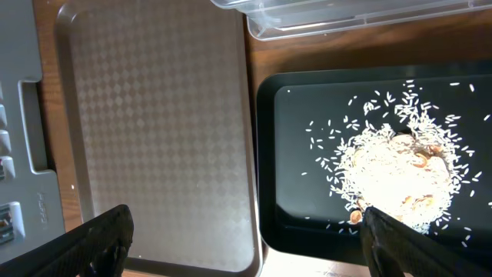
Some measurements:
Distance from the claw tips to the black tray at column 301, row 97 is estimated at 20.7cm.
